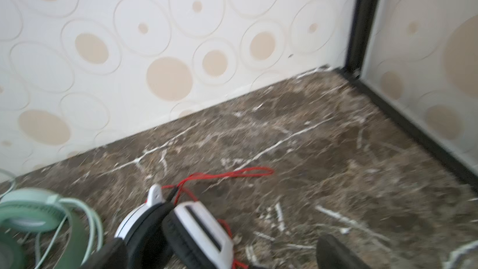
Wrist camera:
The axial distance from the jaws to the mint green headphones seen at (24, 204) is 7.9 inches.
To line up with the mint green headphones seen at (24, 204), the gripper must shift left.
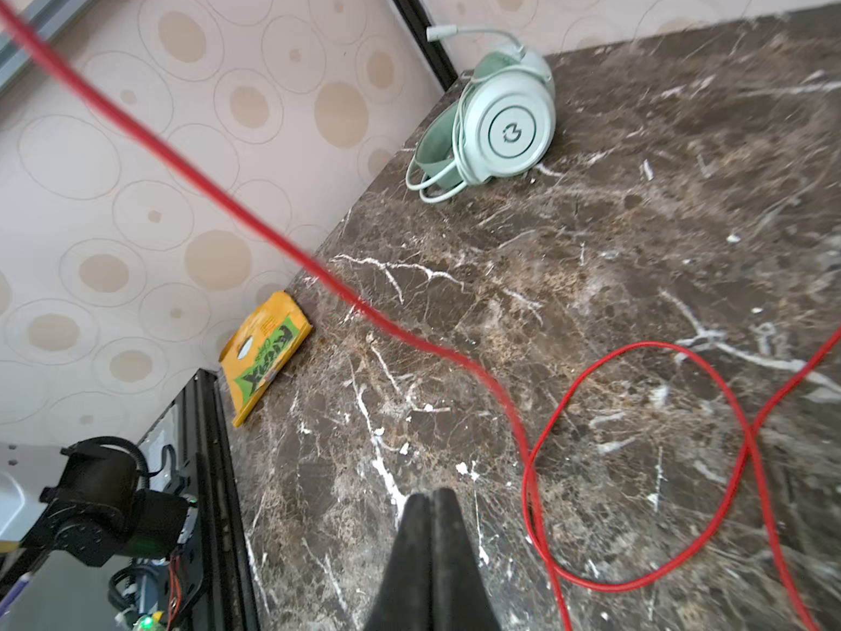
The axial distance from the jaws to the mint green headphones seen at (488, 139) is 14.5 inches.
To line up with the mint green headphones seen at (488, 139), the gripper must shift right.
